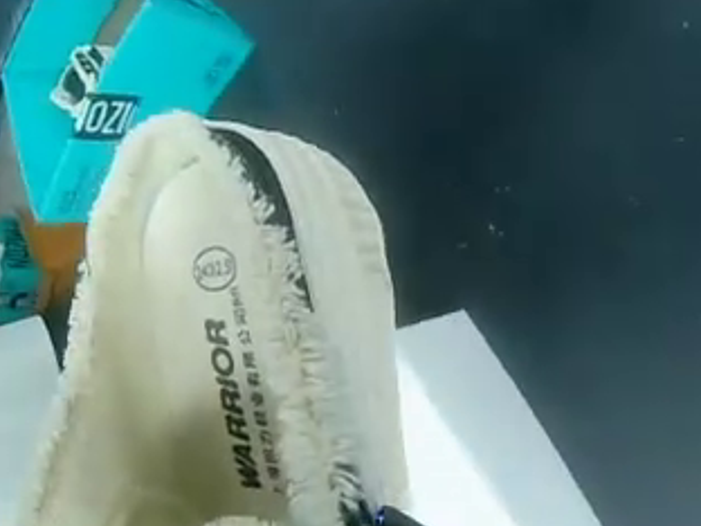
how far away is the white shoebox at pixel (511,486) from the camera in this shot
[centimetres]
The depth is 24.5 cm.
how far away is the spot at pixel (654,374) from the camera in this shot
[centimetres]
The depth is 30.2 cm.
how far away is the spot at pixel (290,86) from the camera in this shot
[centimetres]
The depth is 47.6 cm.
